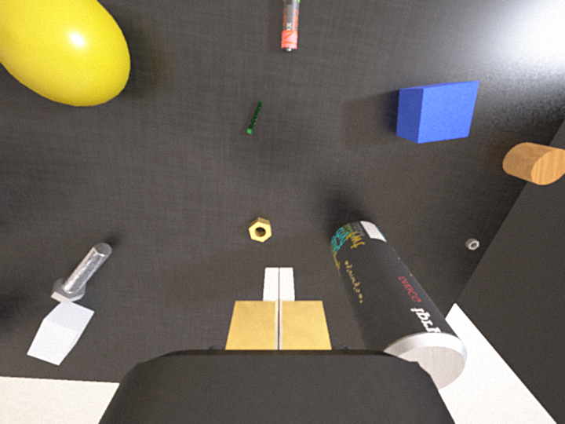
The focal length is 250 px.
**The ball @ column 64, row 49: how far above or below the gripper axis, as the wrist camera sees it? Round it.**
up: 10cm

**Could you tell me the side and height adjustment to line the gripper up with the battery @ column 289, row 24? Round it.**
right: 1cm, then up: 13cm

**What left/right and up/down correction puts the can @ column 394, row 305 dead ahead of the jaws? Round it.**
right: 7cm, then down: 3cm

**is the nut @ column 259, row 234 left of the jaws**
yes

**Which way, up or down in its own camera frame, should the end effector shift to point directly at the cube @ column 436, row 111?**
up

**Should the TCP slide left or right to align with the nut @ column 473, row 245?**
right

